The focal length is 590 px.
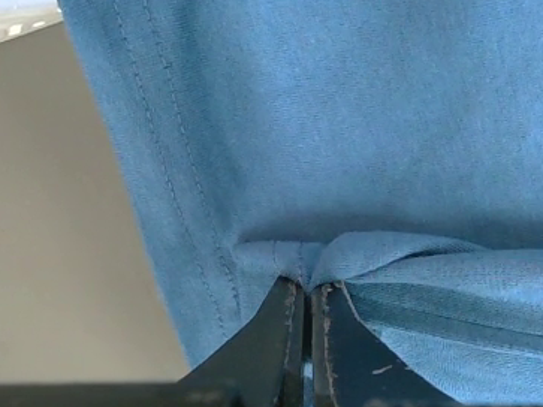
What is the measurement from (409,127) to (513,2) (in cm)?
3.4

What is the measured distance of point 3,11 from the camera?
0.10 m

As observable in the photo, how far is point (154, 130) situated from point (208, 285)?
42 millimetres

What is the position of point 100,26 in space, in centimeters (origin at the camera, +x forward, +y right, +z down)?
(12.3, -3.5, -3.7)

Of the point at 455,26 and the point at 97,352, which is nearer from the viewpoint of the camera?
the point at 455,26

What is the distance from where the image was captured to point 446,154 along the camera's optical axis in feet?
0.44

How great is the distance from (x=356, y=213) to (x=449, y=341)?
40 millimetres

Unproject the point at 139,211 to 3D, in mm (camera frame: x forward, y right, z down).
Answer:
(141, -31, 2)

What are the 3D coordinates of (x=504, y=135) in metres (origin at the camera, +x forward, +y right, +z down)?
(0.129, 0.053, -0.015)

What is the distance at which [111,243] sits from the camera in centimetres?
15.9

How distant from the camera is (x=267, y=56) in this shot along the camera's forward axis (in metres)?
0.13

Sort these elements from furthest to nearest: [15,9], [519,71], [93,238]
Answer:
1. [93,238]
2. [519,71]
3. [15,9]

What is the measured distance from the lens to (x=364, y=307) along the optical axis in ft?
0.47

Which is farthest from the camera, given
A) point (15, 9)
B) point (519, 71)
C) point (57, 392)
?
point (519, 71)

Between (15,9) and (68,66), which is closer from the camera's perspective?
(15,9)

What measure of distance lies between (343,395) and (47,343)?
0.13 metres

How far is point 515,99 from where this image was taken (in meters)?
0.13

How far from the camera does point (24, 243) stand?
0.16 metres

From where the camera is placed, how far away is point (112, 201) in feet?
0.51

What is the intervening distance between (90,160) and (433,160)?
0.278 feet

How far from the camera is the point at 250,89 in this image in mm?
134

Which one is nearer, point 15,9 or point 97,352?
point 15,9
